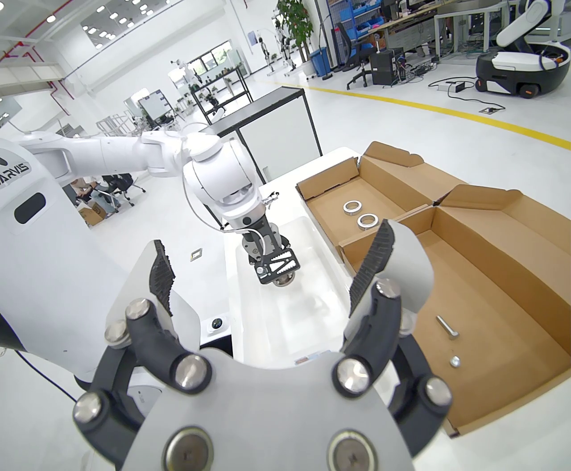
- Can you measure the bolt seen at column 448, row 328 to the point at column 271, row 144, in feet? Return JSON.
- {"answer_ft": 3.4}
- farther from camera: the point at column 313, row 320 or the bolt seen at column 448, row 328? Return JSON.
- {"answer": "point at column 313, row 320"}
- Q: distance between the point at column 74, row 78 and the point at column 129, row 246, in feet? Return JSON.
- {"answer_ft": 17.6}
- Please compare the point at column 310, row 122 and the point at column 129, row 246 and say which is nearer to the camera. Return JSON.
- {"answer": "point at column 310, row 122"}
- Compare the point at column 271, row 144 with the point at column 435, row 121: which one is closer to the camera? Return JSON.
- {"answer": "point at column 271, row 144"}
